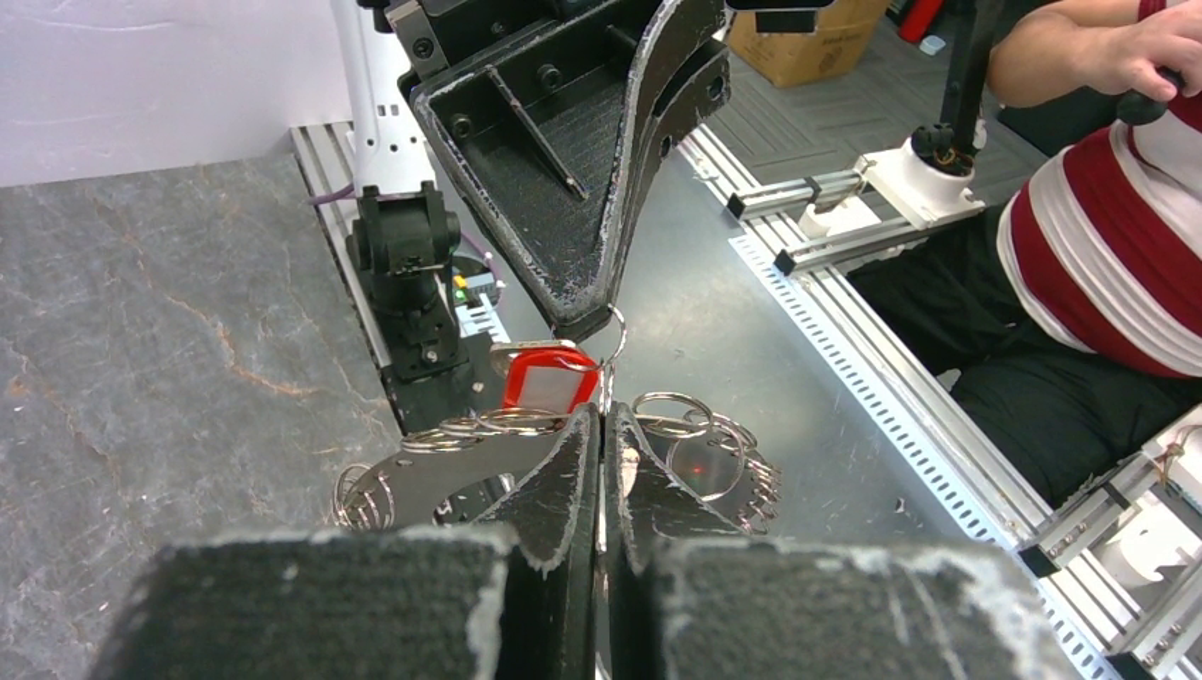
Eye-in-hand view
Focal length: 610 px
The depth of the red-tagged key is 14.6 centimetres.
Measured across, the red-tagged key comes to 2.2 centimetres.
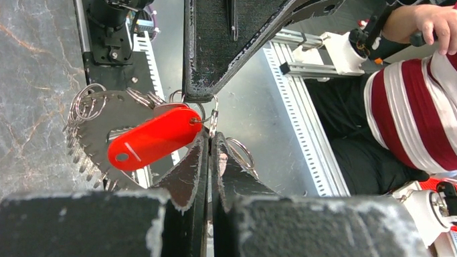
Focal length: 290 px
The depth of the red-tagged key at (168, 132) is 14.6 centimetres.
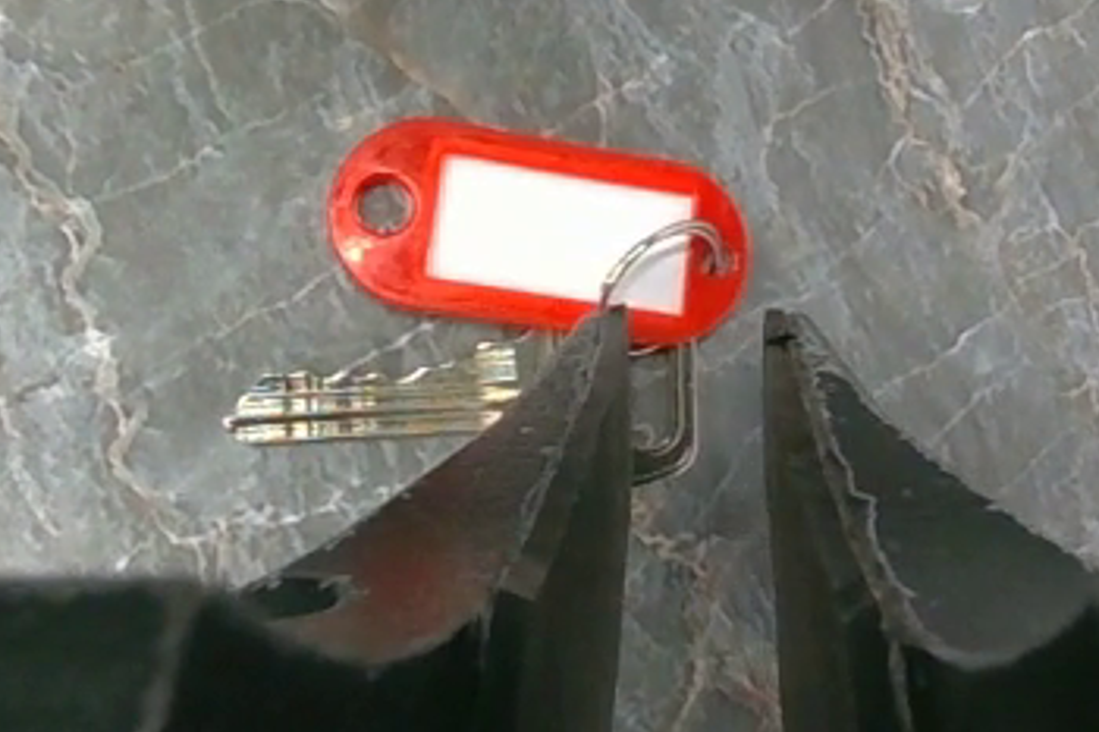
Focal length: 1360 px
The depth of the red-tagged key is 15.4 centimetres.
